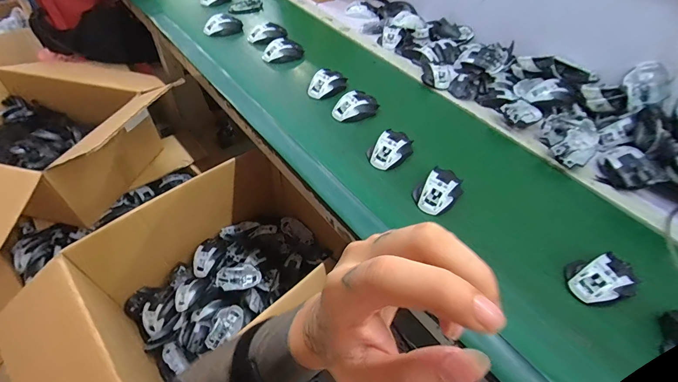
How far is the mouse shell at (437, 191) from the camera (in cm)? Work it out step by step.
Edges: (454, 173), (421, 211)
True size ≈ 9.6 cm
Apparent size = √((454 − 421)² + (211 − 173)²) = 50 px
Focal length ≈ 340 px
Distance = focal length × true size / apparent size = 340 × 9.6 / 50 = 65.3 cm
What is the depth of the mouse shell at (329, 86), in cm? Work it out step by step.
Edges: (307, 87), (346, 87)
True size ≈ 9.7 cm
Apparent size = 346 − 307 = 39 px
Distance = focal length × true size / apparent size = 340 × 9.7 / 39 = 84.6 cm
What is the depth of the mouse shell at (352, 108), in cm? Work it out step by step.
Edges: (331, 115), (375, 98)
True size ≈ 10.9 cm
Apparent size = √((375 − 331)² + (115 − 98)²) = 47 px
Distance = focal length × true size / apparent size = 340 × 10.9 / 47 = 78.9 cm
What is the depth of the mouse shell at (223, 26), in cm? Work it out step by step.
Edges: (203, 27), (243, 26)
True size ≈ 11.8 cm
Apparent size = √((243 − 203)² + (27 − 26)²) = 40 px
Distance = focal length × true size / apparent size = 340 × 11.8 / 40 = 100.3 cm
